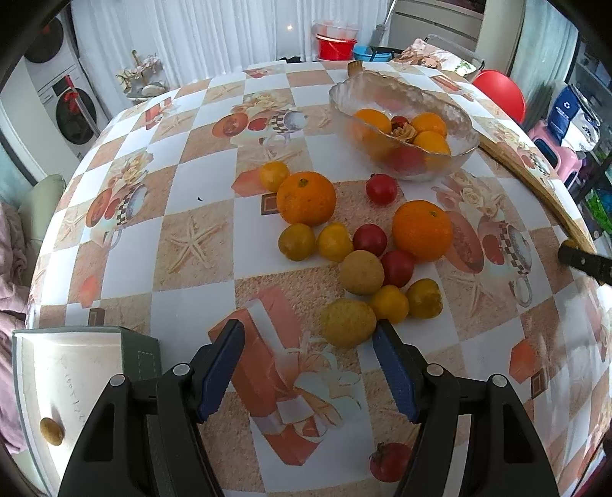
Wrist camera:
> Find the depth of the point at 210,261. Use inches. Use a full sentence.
The camera sees the point at 210,261 at a depth of 5.7 in.
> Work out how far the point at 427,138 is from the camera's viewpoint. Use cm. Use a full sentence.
From the lens, the point at 427,138 is about 14.9 cm away.
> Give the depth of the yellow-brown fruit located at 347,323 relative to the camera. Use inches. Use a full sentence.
The distance between the lens and the yellow-brown fruit located at 347,323 is 4.2 in.
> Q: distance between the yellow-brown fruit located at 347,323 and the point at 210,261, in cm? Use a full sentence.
The distance separating the yellow-brown fruit located at 347,323 and the point at 210,261 is roughly 9.5 cm.
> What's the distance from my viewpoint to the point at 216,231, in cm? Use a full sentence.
In camera coordinates, the point at 216,231 has a depth of 15.4 cm.
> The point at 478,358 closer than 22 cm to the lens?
yep
